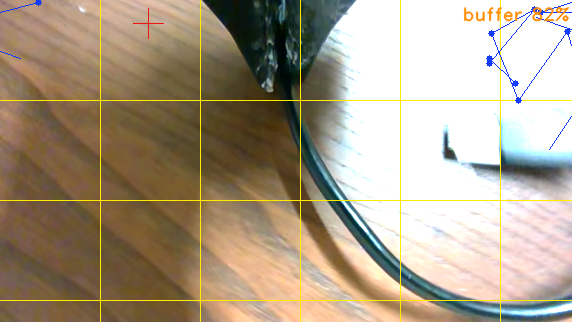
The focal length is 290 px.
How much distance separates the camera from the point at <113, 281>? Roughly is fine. 89 mm
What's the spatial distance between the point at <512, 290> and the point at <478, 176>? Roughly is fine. 34 mm
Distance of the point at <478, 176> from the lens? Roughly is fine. 90 mm
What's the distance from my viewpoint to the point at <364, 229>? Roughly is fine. 81 mm
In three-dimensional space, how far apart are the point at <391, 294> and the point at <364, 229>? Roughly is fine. 22 mm
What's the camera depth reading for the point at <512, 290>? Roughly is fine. 83 mm
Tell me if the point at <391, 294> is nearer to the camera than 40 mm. no
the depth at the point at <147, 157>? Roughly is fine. 96 mm
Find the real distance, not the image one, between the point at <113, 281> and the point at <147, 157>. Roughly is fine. 40 mm
